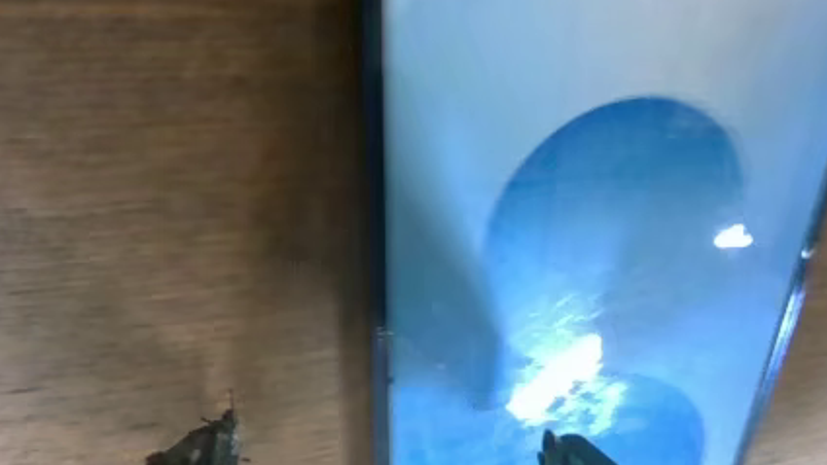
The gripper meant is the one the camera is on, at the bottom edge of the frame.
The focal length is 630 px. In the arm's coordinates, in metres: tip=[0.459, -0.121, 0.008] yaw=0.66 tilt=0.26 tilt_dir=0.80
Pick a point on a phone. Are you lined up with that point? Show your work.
Phone: pixel (623, 34)
Spot straight below the gripper: (380, 419)
Gap right in the picture ≈ 0.031 m
Gap up in the picture ≈ 0.062 m
Picture right, in the arm's axes = (cos(yaw), sin(yaw)) = (cos(0.66), sin(0.66)) = (0.790, 0.613)
Picture up, in the arm's axes = (-sin(yaw), cos(yaw)) = (-0.613, 0.790)
Move = gap right × picture right + gap up × picture up = 0.031 × (0.790, 0.613) + 0.062 × (-0.613, 0.790) = (-0.014, 0.068) m
Target = tip + move = (0.459, -0.121) + (-0.014, 0.068) = (0.445, -0.053) m
Length of the move = √((-0.014)² + 0.068²) = 0.069 m
Lined up (within 0.02 m)? 0.069 ≥ 0.02, so no
